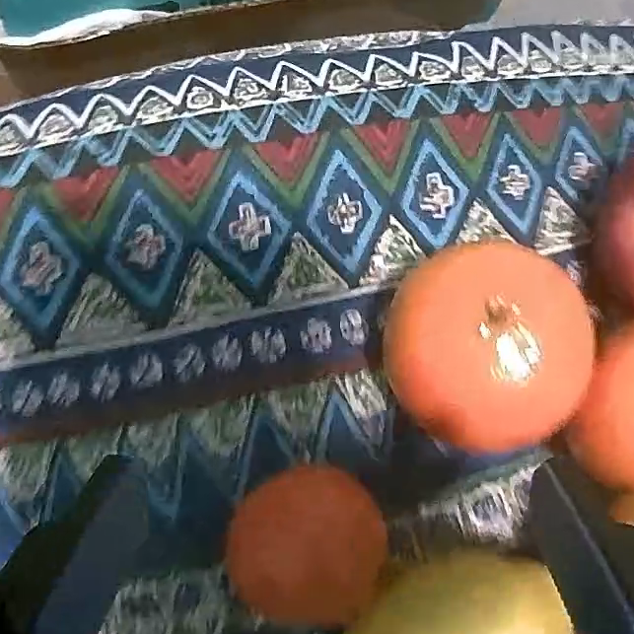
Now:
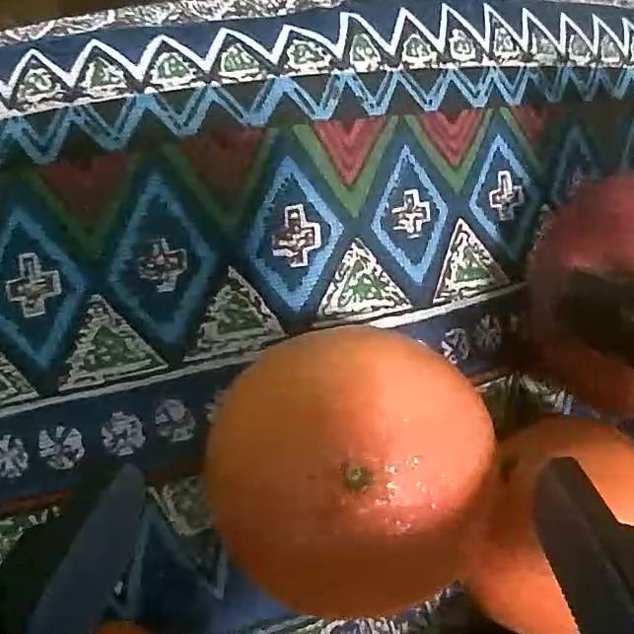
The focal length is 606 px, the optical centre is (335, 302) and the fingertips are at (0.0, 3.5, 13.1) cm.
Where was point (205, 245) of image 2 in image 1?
[375, 201]
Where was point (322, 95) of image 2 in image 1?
[447, 97]
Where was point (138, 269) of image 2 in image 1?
[327, 216]
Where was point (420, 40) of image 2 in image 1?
[510, 59]
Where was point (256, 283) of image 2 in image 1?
[410, 230]
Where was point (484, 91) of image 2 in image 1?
[558, 94]
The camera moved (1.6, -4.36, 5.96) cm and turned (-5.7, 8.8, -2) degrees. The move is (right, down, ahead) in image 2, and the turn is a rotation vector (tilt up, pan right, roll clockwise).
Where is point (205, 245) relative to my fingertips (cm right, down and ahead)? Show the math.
In image 1: (375, 201)
Lens distortion: small
With the camera's turn undone = (375, 201) rotated by (5.7, -8.8, 2) degrees = (286, 137)
Disparity in y = 137 - 245 = -108 px
Pixels from centre = 137 - 302 = -165 px
Depth = (focal length * move down - pixels from centre * move ahead) / disparity = (606 * (-4.36) - (-165) * 5.96) / (-108) = (-2642.16 - (-983.4)) / (-108) = -1658.76 / (-108) = 15.4 cm
Right of the camera = (x - centre x) * depth / focal length = (205 - 335) * 15.4 / 606 = -3.3 cm
Down from the camera = (y - centre y) * depth / focal length = (245 - 302) * 15.4 / 606 = -1.4 cm
From the fingertips = (right, down, depth) - fingertips = (-3.3, -1.4, 15.4) - (0.0, 3.5, 13.1) = (-3.3, -4.9, 2.3) cm
Between the fingers? no
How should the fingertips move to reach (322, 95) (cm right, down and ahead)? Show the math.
In image 1: (447, 97)
Lens distortion: too large to triangulate
Depth by eye ≈ 15.9 cm
Right of the camera ≈ -0.3 cm
Down from the camera ≈ -5.7 cm
From the fingertips = (right, down, depth) - fingertips = (-0.3, -5.7, 15.9) - (0.0, 3.5, 13.1) = (-0.3, -9.2, 2.8) cm
Between the fingers? no
